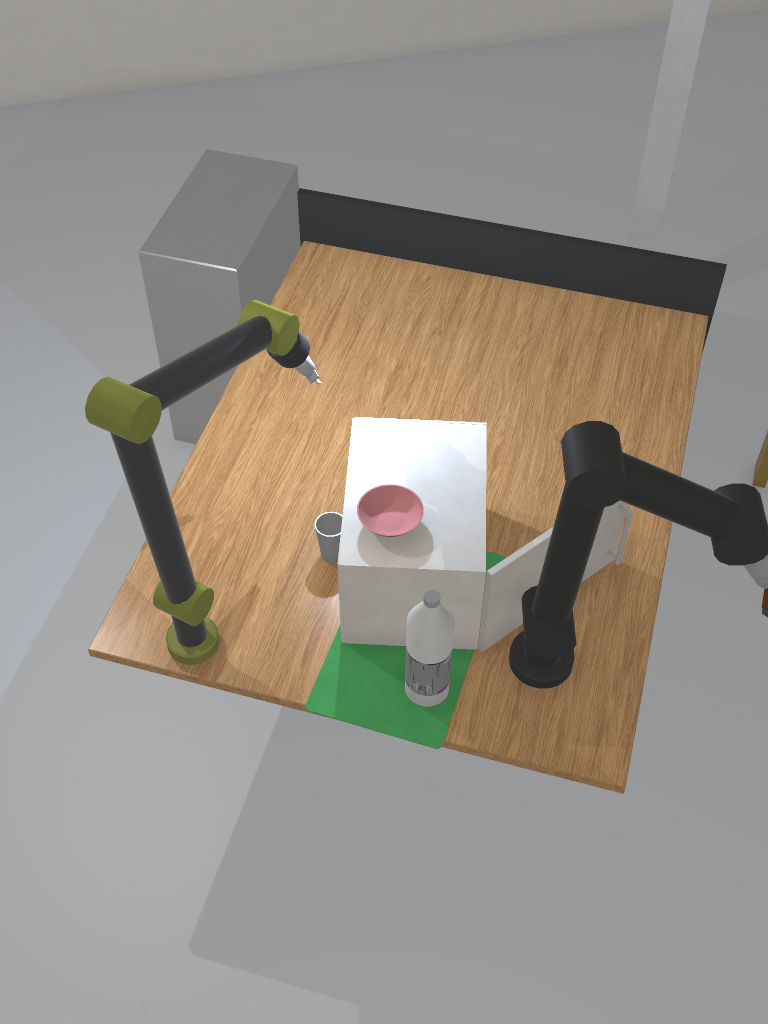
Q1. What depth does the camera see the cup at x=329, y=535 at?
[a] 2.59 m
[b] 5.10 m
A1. a

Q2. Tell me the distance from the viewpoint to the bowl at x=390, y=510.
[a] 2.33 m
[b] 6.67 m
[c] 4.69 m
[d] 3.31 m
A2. a

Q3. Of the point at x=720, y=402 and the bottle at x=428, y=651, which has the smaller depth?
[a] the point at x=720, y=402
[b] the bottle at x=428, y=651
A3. b

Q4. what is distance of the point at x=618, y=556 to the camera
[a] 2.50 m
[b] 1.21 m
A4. a

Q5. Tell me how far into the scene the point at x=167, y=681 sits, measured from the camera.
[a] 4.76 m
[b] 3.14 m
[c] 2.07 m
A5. b

